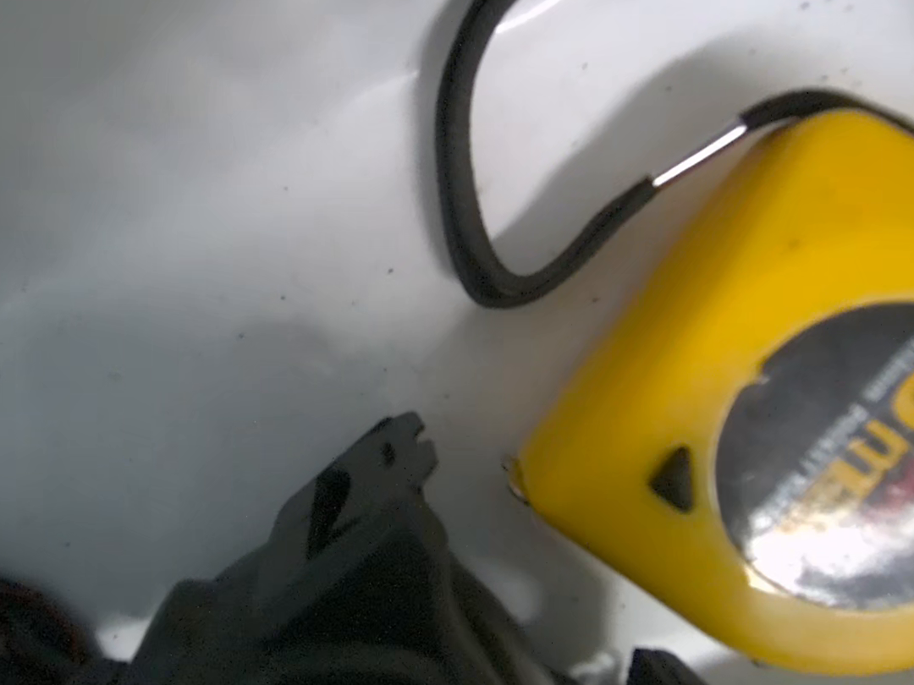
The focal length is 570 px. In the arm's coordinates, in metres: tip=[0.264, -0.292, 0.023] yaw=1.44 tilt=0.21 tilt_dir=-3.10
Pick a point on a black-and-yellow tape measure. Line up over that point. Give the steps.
Black-and-yellow tape measure: pixel (838, 444)
Spot straight below the gripper: (378, 629)
Gap right in the picture ≈ 0.052 m
Gap up in the picture ≈ 0.047 m
Picture right, in the arm's axes = (cos(yaw), sin(yaw)) = (cos(1.44), sin(1.44)) = (0.130, 0.991)
Picture up, in the arm's axes = (-sin(yaw), cos(yaw)) = (-0.991, 0.130)
Move = gap right * picture right + gap up * picture up = 0.052 * (0.130, 0.991) + 0.047 * (-0.991, 0.130) = (-0.040, 0.058) m
Goal = tip + move = (0.264, -0.292) + (-0.040, 0.058) = (0.224, -0.234) m
Distance to move = sqrt((-0.040)^2 + 0.058^2) = 0.070 m
Lined up to begin with (within 0.02 m)? 0.070 >= 0.02, so no
